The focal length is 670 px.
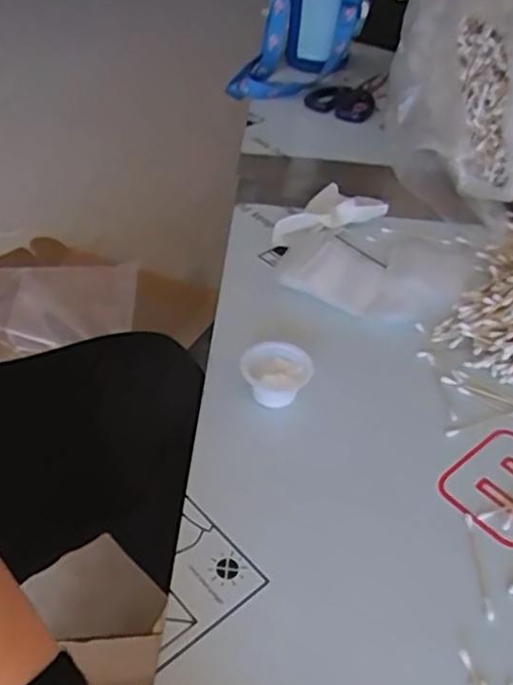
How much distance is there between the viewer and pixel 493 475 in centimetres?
47.1

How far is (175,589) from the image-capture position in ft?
1.30

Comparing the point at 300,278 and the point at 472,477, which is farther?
the point at 300,278

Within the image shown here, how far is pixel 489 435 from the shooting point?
0.50 metres

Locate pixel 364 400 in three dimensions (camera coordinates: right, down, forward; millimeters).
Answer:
(85, 46, 521)

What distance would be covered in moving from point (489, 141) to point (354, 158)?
177 mm

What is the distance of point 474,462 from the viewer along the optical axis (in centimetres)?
47.5

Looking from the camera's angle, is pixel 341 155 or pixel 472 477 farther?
pixel 341 155

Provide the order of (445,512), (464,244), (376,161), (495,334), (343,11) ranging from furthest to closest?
(343,11) > (376,161) > (464,244) > (495,334) > (445,512)

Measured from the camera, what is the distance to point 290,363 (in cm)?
51.4

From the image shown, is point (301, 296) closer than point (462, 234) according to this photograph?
Yes

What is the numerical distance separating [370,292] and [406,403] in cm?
13.1

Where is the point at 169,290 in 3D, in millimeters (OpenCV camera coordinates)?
(-168, -100, 1315)

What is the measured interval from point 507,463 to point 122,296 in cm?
71.4

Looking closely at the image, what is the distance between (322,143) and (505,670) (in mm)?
662

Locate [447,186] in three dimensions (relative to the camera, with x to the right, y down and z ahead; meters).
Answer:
(0.210, -0.171, 0.735)

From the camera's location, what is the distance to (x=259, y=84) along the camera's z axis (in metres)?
0.93

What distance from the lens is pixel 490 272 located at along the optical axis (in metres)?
0.64

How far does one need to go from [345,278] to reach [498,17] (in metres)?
0.31

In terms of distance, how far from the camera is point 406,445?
0.49 metres

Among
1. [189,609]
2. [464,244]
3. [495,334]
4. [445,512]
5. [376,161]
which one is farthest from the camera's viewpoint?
[376,161]

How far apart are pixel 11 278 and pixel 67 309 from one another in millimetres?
123

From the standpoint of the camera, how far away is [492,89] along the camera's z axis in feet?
2.23
